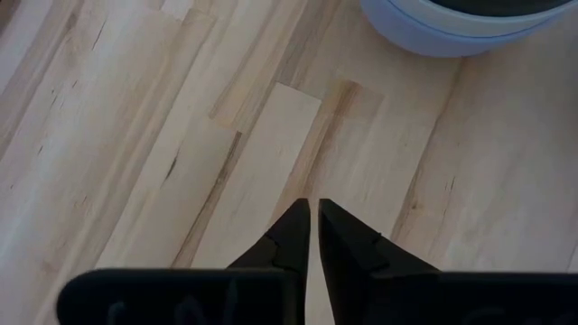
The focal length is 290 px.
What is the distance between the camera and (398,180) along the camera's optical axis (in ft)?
0.777

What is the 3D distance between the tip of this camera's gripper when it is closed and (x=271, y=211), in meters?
0.129

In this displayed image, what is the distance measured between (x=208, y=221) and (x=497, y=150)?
0.244m

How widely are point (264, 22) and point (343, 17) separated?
69 mm

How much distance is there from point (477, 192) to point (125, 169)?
11.37 inches

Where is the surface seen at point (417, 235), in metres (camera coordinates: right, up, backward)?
(0.101, -0.056, -0.233)

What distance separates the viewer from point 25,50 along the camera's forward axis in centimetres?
25.0

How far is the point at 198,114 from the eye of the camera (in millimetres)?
243

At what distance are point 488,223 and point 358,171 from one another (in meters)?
0.112

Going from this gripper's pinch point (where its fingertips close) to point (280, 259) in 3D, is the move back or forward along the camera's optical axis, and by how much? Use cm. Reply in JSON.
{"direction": "back", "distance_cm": 4.7}

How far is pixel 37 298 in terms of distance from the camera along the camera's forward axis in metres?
0.229

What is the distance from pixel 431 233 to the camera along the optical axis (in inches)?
9.18

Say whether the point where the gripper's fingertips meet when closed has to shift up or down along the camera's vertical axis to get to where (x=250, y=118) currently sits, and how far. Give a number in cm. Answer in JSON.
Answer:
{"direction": "up", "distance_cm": 5.8}

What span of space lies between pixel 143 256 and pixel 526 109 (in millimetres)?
338

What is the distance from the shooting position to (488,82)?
245mm

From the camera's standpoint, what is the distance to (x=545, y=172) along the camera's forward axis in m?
0.238

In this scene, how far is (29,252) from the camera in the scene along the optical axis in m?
0.233

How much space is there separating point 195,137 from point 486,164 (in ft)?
0.789

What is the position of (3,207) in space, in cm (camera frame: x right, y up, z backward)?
(-23.5, -3.4, -23.6)

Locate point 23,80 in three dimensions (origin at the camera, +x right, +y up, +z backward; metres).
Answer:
(-0.229, 0.072, -0.247)

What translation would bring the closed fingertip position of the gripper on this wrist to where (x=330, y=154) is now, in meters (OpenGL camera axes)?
(0.022, 0.027, -0.130)

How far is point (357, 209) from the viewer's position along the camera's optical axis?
235 mm
